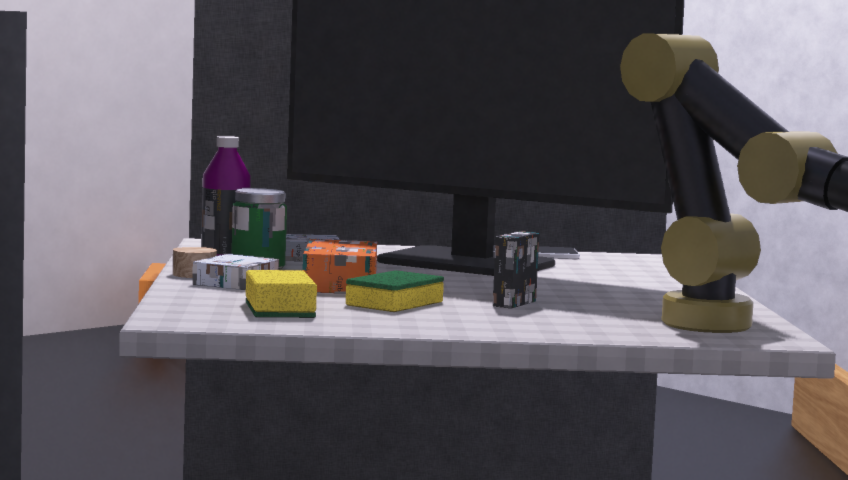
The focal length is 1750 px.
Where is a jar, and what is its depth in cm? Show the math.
Location: (259, 224)
Endpoints: (232, 227), (285, 229)
Size in the image = sqrt((285 - 232)^2 + (229 - 227)^2) = 53 px
True size: about 7.1 cm
Depth = focal length * true size / size in the image = 1750 * 7.1 / 53 = 234.4 cm
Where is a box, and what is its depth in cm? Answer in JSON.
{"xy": [229, 270], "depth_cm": 217.5}
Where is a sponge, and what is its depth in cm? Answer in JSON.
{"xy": [394, 291], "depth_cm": 204.7}
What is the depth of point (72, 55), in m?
5.707
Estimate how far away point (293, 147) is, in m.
2.601
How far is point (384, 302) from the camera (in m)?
2.054
